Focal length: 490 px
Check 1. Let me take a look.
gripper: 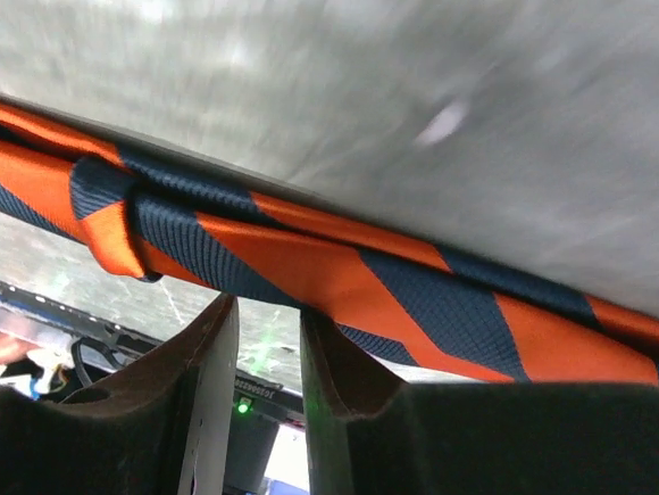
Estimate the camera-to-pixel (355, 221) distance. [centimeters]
Maybe 9.6 centimetres.
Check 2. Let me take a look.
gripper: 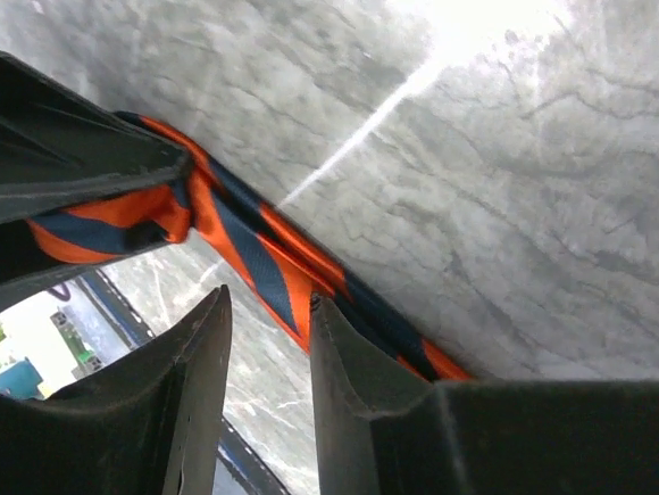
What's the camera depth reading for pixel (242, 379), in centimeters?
Approximately 28.7 centimetres.
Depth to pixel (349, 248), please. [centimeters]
That's 14.1 centimetres.
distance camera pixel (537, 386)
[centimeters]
Roughly 3.5 centimetres from the viewpoint.
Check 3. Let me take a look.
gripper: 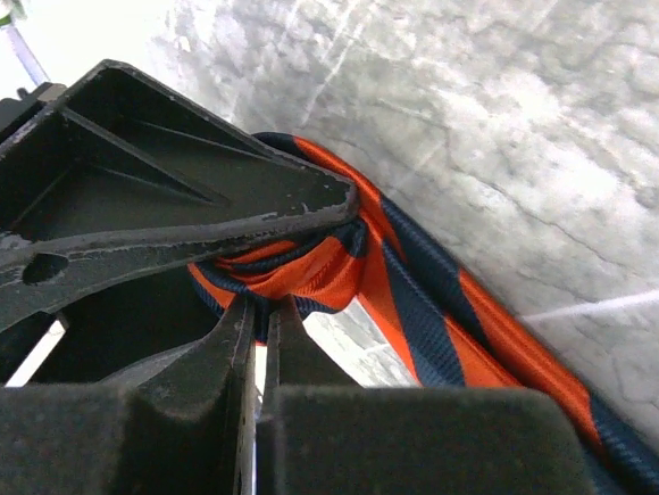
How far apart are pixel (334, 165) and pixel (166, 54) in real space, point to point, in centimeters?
About 12.1 centimetres apart.
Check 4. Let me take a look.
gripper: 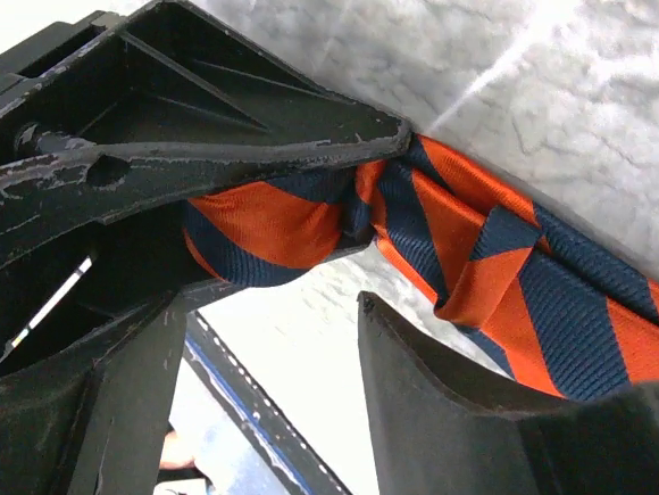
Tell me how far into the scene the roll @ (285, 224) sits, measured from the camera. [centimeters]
Estimated at 13.7 centimetres.
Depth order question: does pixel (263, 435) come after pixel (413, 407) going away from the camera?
yes
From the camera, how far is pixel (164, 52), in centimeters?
Its depth is about 14.5 centimetres.
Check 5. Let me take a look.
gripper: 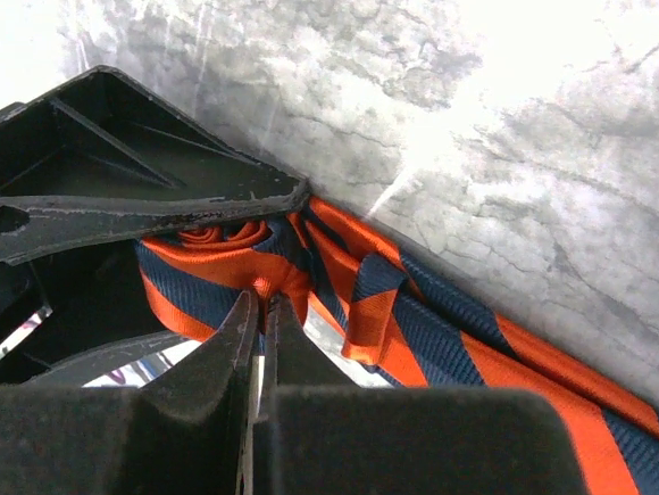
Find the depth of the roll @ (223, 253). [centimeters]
Roughly 13.7 centimetres from the viewpoint.
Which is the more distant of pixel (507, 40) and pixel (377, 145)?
Pixel (377, 145) sits farther back.
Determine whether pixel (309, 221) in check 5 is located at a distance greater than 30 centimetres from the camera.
no
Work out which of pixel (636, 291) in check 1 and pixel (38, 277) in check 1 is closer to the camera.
Pixel (636, 291) in check 1 is in front.
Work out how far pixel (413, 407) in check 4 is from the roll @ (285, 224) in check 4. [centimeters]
The distance is about 6.8 centimetres.
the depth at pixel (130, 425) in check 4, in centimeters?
Estimated at 9.6 centimetres.
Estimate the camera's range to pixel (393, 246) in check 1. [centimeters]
It's 9.6 centimetres away.
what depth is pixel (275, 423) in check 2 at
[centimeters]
Close to 28.6 centimetres.
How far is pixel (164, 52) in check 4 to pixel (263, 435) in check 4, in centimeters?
Approximately 34.4 centimetres.
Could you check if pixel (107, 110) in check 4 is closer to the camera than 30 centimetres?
yes
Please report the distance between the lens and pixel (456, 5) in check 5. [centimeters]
I'd estimate 9.3 centimetres.
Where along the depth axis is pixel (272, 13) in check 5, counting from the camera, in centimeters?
Around 12.6 centimetres.
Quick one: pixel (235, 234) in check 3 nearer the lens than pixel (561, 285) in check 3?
no
